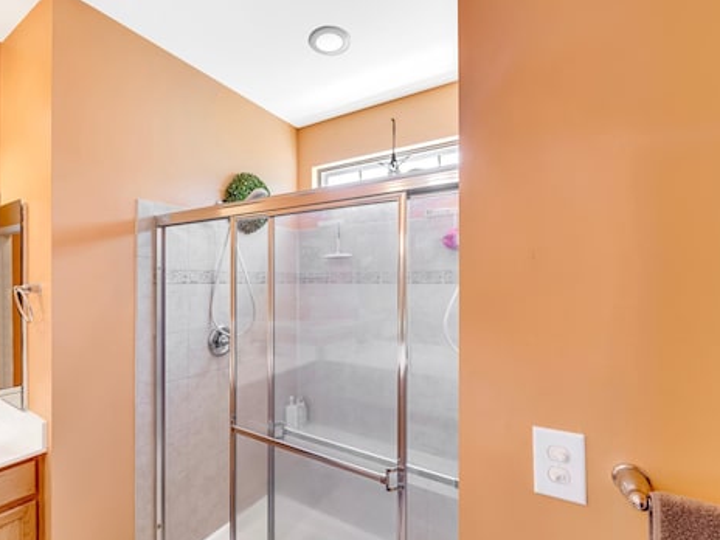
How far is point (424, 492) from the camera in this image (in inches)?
63.5

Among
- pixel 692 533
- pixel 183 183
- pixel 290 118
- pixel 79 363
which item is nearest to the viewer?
pixel 692 533

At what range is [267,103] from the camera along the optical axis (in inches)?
91.8

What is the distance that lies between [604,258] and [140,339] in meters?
1.79

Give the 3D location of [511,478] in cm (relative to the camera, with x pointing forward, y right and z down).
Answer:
(74, 31, 44)

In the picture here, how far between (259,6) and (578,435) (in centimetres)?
190

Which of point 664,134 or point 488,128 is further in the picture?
point 488,128

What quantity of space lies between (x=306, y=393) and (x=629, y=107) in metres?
1.75

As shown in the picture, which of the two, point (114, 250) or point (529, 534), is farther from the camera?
point (114, 250)

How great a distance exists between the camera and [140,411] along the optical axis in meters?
1.58

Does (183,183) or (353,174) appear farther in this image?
(353,174)

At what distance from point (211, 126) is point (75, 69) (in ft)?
2.23

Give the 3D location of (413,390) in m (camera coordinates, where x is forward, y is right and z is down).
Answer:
(1.69, 0.25, 0.58)

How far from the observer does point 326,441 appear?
170 centimetres

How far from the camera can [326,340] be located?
1.98 meters

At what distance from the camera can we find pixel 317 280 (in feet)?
6.61

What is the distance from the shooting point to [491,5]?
2.55 ft

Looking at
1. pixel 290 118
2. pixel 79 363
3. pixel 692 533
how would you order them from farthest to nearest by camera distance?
pixel 290 118, pixel 79 363, pixel 692 533

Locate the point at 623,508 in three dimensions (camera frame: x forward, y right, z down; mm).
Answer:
(654, 472, 434)

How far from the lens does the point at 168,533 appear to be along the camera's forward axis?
65.1 inches

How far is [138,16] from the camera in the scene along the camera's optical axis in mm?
1550

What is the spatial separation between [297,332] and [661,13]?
1.77 metres

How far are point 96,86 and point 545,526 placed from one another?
2.15 metres
